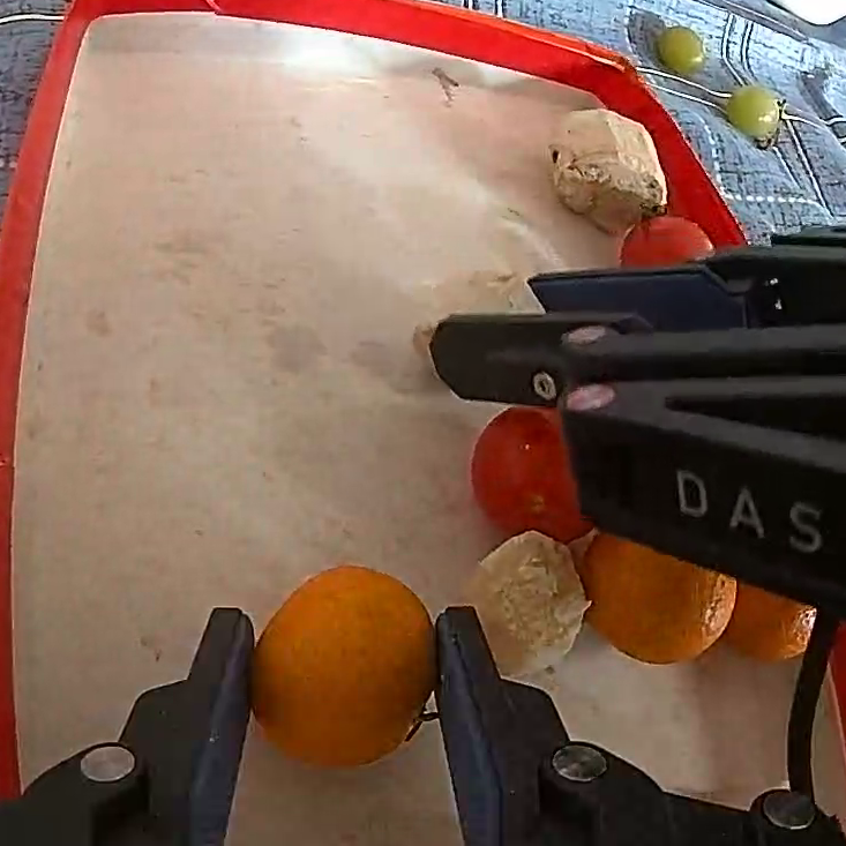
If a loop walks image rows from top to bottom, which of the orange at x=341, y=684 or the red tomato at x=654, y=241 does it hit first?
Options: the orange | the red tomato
the red tomato
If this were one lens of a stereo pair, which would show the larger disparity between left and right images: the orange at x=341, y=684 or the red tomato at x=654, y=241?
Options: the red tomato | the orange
the orange
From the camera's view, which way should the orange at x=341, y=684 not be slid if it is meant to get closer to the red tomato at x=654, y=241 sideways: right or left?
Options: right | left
left
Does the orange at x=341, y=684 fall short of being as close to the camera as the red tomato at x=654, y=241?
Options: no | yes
no
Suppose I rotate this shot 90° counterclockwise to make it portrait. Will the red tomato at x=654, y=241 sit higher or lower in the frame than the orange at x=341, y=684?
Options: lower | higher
higher
